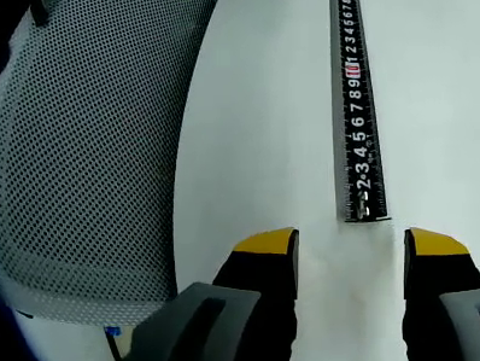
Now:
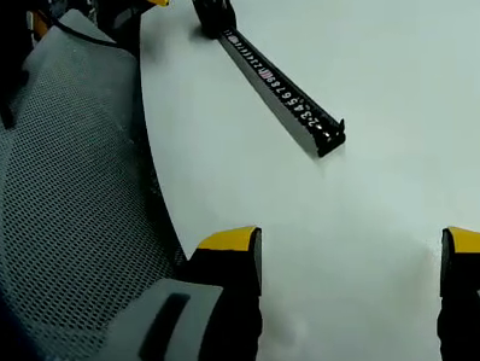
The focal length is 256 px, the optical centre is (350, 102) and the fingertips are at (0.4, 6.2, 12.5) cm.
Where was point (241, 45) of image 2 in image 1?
[349, 4]
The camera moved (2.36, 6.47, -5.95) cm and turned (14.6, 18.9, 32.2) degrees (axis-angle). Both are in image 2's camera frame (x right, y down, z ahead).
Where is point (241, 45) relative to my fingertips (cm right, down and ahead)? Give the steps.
Match in image 1: (349, 4)
Lens distortion: noticeable, but triangulation still works here
With the camera's turn undone = (349, 4) rotated by (-14.6, -18.9, -32.2) degrees = (231, 105)
Disparity in y = 105 - 45 = 60 px
Pixels from centre = 105 - 102 = 3 px
Depth = (focal length * move down - pixels from centre * move ahead) / disparity = (256 * 6.47 - 3 * (-5.95)) / 60 = (1656.32 - (-17.85)) / 60 = 1674.17 / 60 = 27.9 cm
Right of the camera ~ -13.0 cm
Down from the camera ~ -6.9 cm
Offset = (right, down, depth) - fingertips = (-13.0, -6.9, 27.9) - (0.4, 6.2, 12.5) = (-13.4, -13.1, 15.4) cm
Between the fingers? no
